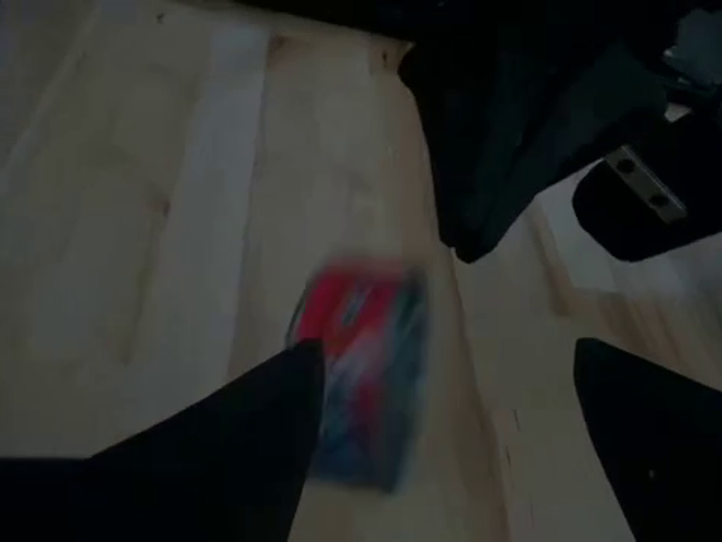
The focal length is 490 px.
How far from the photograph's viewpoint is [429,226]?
0.352m

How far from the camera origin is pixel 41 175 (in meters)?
0.306

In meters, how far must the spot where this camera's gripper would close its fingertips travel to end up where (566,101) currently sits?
0.081

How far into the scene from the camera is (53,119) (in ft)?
1.098

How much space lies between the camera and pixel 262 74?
16.46 inches

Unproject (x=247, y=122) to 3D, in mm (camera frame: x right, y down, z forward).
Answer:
(-85, -112, 376)

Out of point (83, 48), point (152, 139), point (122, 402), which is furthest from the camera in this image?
point (83, 48)

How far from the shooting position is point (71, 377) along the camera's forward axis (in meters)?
0.239

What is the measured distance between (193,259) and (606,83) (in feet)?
0.771

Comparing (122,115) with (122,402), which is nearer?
(122,402)

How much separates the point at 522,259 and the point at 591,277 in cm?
5.8

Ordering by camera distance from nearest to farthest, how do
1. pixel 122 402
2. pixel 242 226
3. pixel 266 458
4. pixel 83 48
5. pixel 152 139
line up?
pixel 266 458, pixel 122 402, pixel 242 226, pixel 152 139, pixel 83 48

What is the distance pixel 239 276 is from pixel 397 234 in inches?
4.38

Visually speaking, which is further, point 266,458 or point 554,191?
point 554,191

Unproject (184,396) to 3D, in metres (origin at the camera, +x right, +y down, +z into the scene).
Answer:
(-0.085, 0.061, 0.244)

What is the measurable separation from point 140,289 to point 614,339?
30.2cm

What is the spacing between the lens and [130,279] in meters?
0.276

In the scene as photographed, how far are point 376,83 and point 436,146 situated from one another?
0.343m

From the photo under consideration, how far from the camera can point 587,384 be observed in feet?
0.311

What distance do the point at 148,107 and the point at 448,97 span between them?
291 mm

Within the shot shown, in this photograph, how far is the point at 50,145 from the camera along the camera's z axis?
32.1 cm

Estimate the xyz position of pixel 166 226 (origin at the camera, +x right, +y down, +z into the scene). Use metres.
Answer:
(-0.116, -0.027, 0.302)

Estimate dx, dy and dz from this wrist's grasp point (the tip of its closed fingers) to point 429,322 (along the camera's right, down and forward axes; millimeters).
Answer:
(23, 13, 192)

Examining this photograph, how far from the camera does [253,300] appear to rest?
0.284 m

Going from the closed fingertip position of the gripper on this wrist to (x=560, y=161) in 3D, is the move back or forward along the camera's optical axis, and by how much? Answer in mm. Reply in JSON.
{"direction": "forward", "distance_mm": 29}

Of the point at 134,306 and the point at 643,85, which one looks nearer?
the point at 643,85

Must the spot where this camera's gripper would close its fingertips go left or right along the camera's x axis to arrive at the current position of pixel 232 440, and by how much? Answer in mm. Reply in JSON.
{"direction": "left", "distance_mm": 36}
